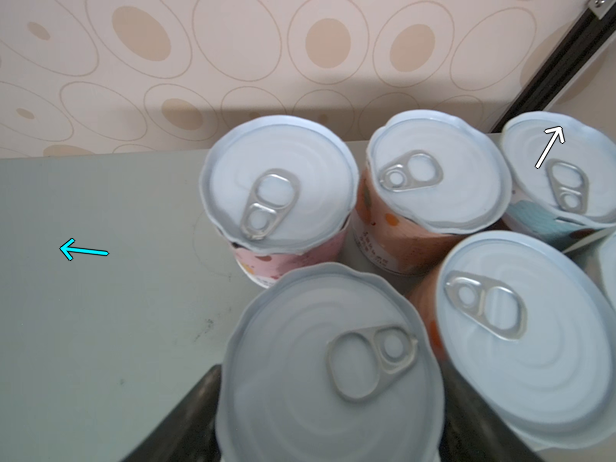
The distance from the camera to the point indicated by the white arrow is 14.1 cm.
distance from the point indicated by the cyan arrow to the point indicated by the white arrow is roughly 31.2 cm
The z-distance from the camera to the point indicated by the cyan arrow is 17.6 cm.
